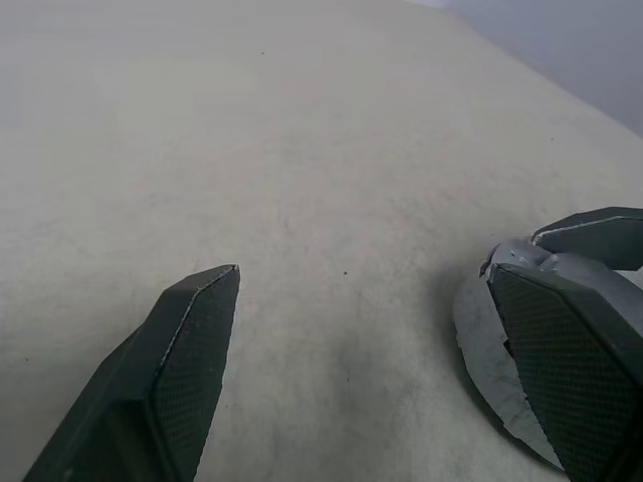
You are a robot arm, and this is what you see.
| nearer item, point column 412, row 209 vs point column 524, row 336 | Point column 524, row 336. |
| nearer item, point column 308, row 239 vs point column 480, row 429 | Point column 480, row 429. |
| nearer item, point column 482, row 456 vs point column 575, row 395 | Point column 575, row 395. |
| point column 349, row 118 depth (from camera) | 10.9in. |
| point column 524, row 336 to point column 412, row 209 dist | 5.6in. |
